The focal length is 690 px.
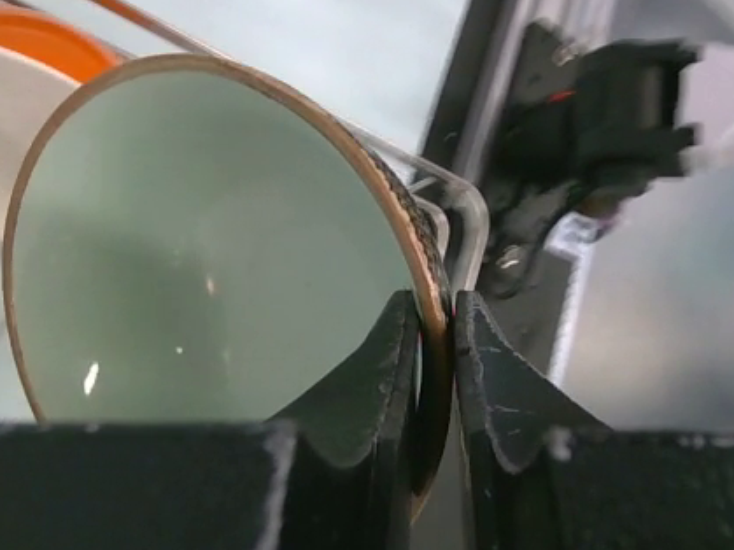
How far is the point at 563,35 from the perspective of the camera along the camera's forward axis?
51.8cm

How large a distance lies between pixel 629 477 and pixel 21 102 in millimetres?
269

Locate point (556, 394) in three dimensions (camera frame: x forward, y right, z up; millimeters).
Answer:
(87, 24, -15)

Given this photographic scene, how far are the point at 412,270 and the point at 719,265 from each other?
57.8 centimetres

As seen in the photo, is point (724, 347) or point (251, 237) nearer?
point (251, 237)

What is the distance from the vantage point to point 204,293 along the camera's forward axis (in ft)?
0.646

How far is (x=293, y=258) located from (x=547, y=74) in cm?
38.8

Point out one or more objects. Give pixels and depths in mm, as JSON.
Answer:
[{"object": "pale green bowl", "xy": [193, 256], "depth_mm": 194}]

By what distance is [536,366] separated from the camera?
1.635ft

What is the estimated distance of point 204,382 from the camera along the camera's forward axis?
199 millimetres

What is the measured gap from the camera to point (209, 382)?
0.199 meters

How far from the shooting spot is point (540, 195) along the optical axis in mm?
482

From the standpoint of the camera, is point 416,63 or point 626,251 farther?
point 626,251

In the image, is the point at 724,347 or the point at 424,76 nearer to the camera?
the point at 424,76

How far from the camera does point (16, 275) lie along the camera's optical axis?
0.186 meters

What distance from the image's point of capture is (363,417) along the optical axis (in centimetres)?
8.2

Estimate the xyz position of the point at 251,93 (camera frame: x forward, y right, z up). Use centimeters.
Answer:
(14.9, -2.5, 3.9)

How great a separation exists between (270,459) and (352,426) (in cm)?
4.5
